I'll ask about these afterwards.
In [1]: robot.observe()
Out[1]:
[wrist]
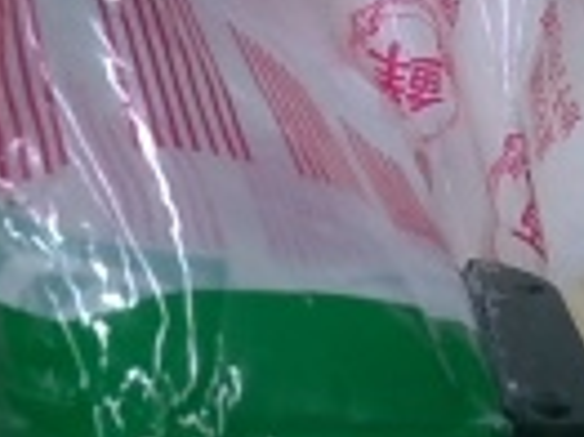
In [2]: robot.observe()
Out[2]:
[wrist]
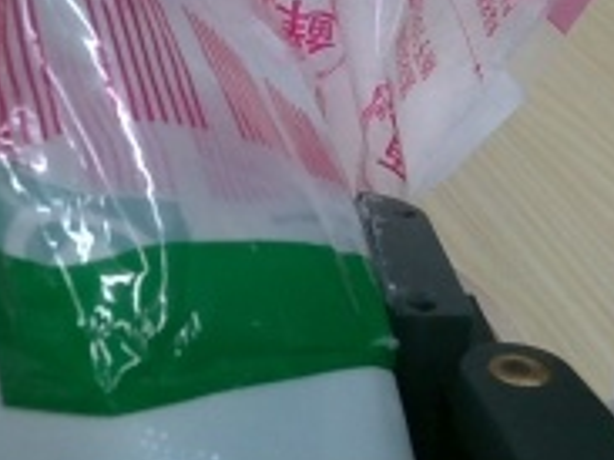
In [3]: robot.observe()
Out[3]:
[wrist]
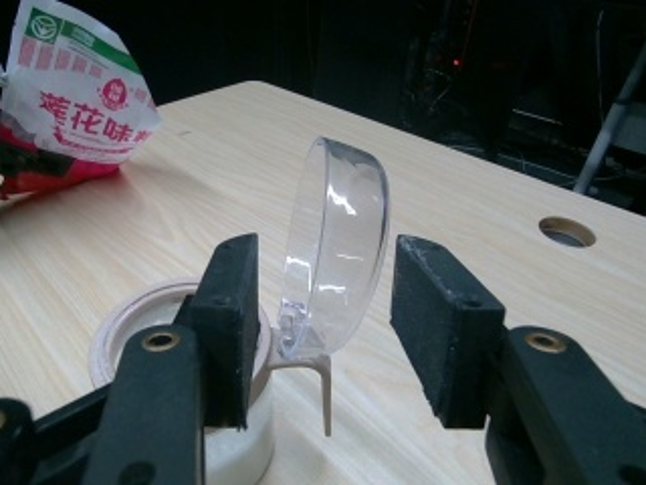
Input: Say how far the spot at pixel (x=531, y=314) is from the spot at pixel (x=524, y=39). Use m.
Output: 1.549 meters
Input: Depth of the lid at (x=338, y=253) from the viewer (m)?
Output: 0.128 meters
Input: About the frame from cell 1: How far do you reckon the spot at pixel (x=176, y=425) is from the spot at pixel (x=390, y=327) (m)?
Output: 0.021 meters
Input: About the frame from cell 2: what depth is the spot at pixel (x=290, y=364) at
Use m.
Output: 0.075 meters
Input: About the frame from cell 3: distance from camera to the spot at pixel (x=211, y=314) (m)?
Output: 0.070 meters
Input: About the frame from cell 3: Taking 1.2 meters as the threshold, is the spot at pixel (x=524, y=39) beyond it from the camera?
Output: yes
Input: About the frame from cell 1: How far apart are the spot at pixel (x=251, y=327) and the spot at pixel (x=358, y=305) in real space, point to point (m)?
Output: 0.011 meters
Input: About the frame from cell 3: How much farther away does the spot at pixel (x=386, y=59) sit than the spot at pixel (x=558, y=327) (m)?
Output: 1.249 meters
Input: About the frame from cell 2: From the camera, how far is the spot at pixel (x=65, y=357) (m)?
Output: 0.069 meters
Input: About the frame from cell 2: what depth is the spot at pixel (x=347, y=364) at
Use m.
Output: 0.078 meters
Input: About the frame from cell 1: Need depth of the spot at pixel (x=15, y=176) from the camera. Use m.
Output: 0.079 meters
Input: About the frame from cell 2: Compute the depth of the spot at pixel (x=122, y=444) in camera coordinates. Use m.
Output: 0.066 meters
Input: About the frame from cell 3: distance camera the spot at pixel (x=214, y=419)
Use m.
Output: 0.076 meters
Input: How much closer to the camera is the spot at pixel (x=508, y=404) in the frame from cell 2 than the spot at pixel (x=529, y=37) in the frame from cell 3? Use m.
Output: 1.471 meters
